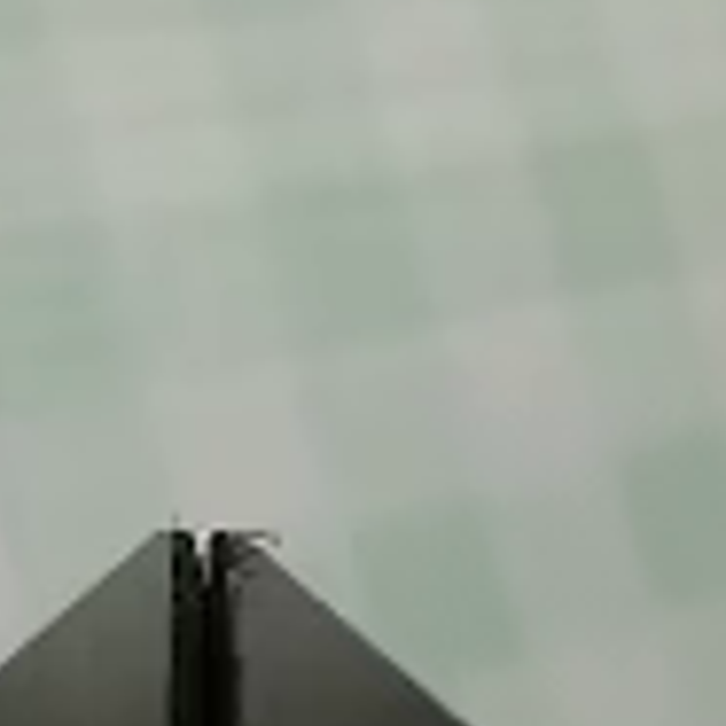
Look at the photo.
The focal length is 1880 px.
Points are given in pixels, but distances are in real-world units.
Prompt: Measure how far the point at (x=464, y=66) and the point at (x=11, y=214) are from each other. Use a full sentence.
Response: The segment joining the point at (x=464, y=66) and the point at (x=11, y=214) has a length of 12.7 centimeters.

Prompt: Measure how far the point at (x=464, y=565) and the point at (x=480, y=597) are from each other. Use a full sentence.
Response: The segment joining the point at (x=464, y=565) and the point at (x=480, y=597) has a length of 0.8 centimeters.

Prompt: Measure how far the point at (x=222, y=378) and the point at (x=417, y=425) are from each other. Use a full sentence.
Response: The segment joining the point at (x=222, y=378) and the point at (x=417, y=425) has a length of 5.0 centimeters.

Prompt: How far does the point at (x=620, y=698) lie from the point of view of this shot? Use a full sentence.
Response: The range from the camera to the point at (x=620, y=698) is 44.3 centimeters.

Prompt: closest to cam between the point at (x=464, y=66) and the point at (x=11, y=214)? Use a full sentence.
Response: The nearer to the camera, of the point at (x=464, y=66) and the point at (x=11, y=214), is the point at (x=11, y=214).

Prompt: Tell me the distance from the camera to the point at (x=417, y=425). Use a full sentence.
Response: The distance between the camera and the point at (x=417, y=425) comes out to 43.0 centimeters.

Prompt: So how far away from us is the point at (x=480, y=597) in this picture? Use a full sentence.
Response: The distance between the camera and the point at (x=480, y=597) comes out to 42.9 centimeters.

